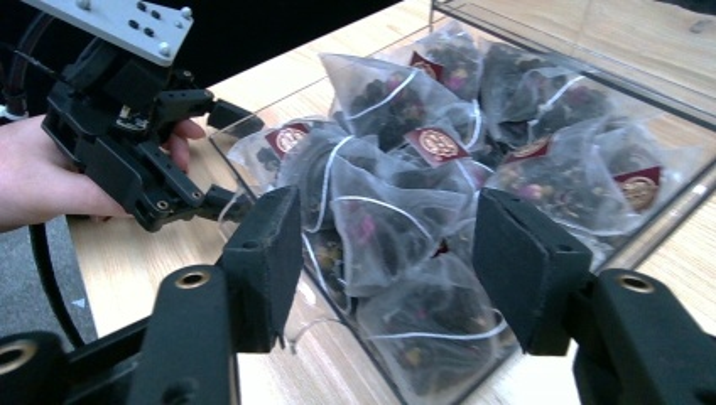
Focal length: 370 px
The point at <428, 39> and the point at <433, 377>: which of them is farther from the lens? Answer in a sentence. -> Comparing the point at <433, 377> and the point at <428, 39>, the more distant object is the point at <428, 39>.
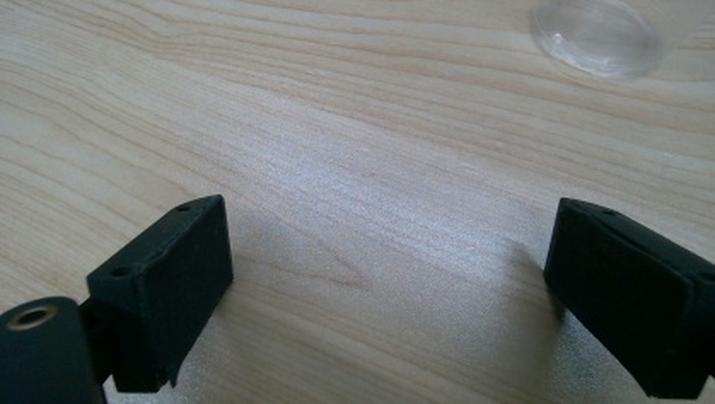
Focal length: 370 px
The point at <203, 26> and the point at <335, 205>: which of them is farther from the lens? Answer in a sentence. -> Comparing the point at <335, 205> and the point at <203, 26>, the more distant object is the point at <203, 26>.
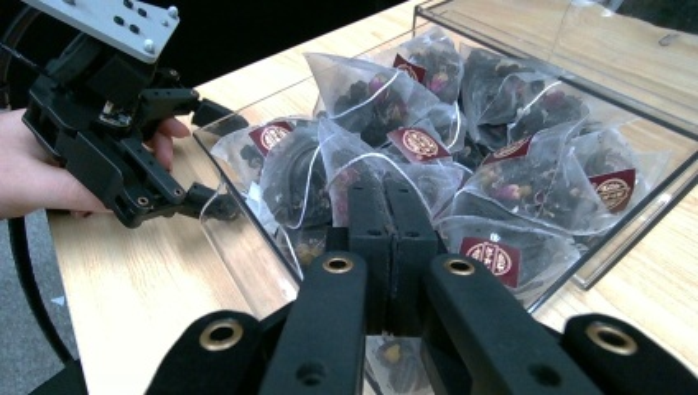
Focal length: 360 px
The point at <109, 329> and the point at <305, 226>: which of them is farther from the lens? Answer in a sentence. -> Comparing the point at <305, 226> and the point at <109, 329>, the more distant object is the point at <109, 329>.
